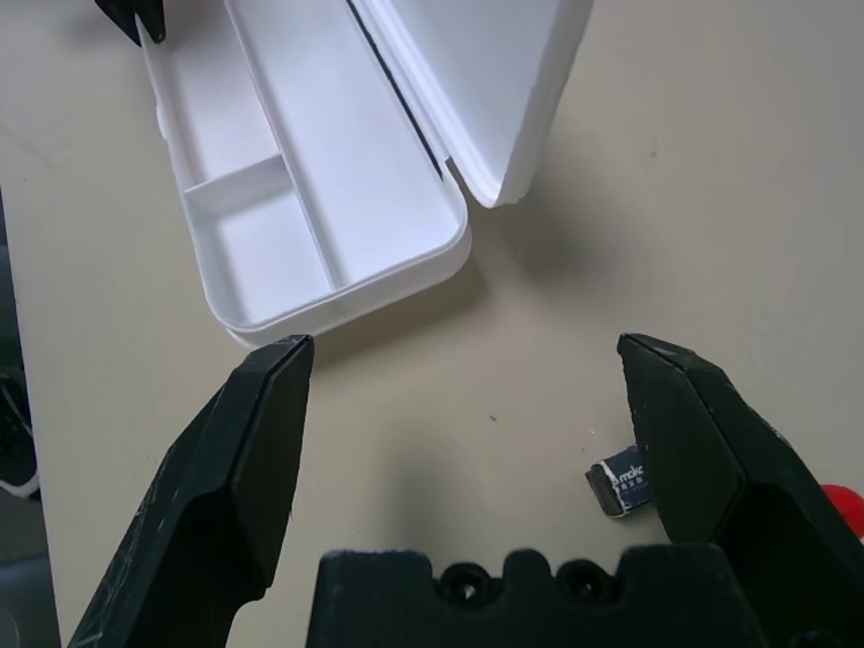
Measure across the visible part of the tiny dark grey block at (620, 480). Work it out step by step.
True span ≈ 1.5 cm
Edges: (609, 457), (634, 509)
Apparent span = sqrt((634 - 609)^2 + (509 - 457)^2) = 58 px
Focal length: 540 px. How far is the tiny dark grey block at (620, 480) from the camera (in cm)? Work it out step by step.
Depth = focal length * true span / apparent span = 540 * 1.5 / 58 = 14.0 cm
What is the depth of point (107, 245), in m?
0.206
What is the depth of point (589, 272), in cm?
19.1
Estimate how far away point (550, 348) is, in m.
0.179
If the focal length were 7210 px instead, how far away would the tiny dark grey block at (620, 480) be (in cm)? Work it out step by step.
Depth = focal length * true span / apparent span = 7210 * 1.5 / 58 = 186.5 cm
